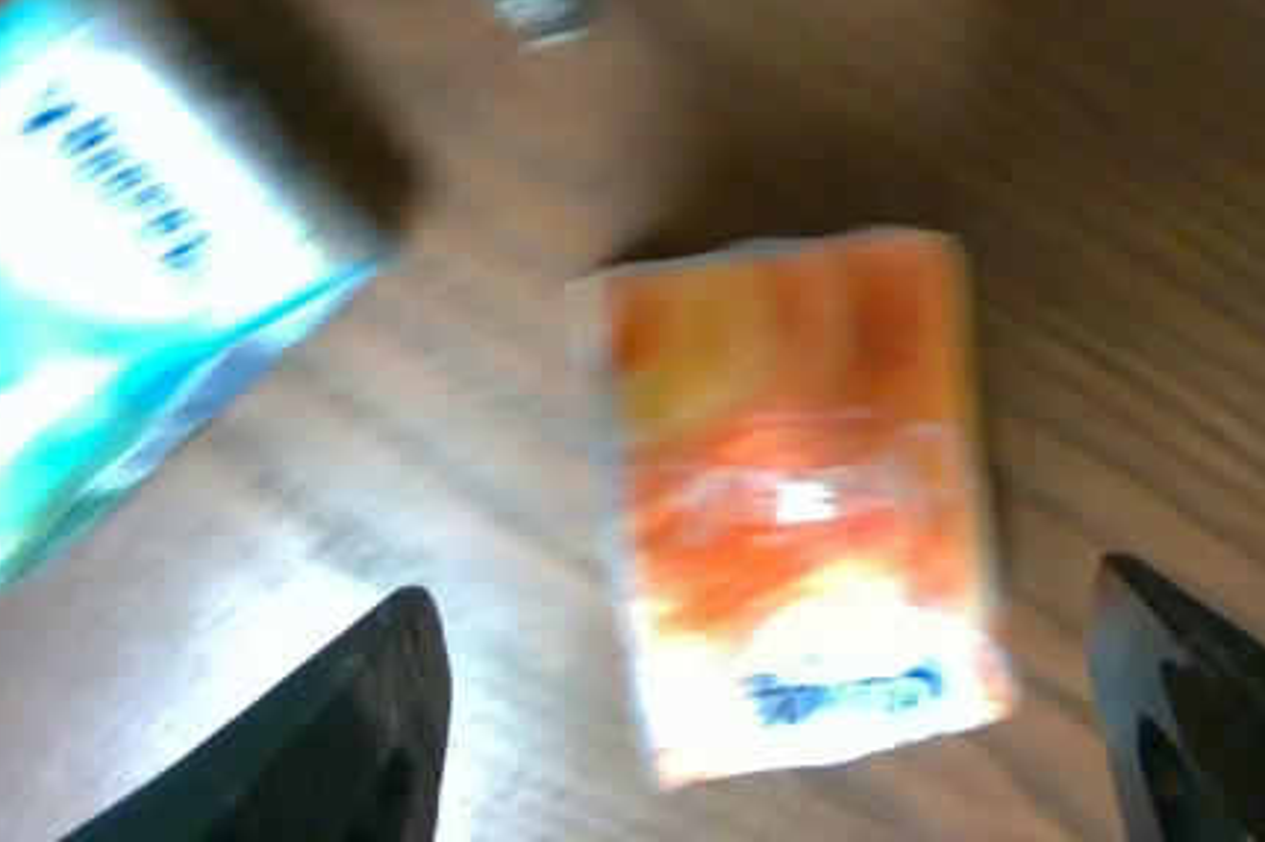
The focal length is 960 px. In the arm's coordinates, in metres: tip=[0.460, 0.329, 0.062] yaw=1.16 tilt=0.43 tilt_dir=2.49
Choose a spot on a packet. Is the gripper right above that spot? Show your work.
Packet: at (775, 351)
Spot straight below the gripper: (717, 567)
Error right in the image: about 0.008 m
Error up in the image: about 0.030 m
Image right, in the arm's axes = (cos(yaw), sin(yaw)) = (cos(1.16), sin(1.16)) = (0.399, 0.917)
Image up, in the arm's axes = (-sin(yaw), cos(yaw)) = (-0.917, 0.399)
Move = error right * image right + error up * image up = 0.008 * (0.399, 0.917) + 0.030 * (-0.917, 0.399) = (-0.024, 0.019) m
New position = tip + move = (0.460, 0.329) + (-0.024, 0.019) = (0.436, 0.348) m
Length of the move = sqrt((-0.024)^2 + 0.019^2) = 0.031 m
Lined up (within 0.02 m)? 0.031 >= 0.02, so no
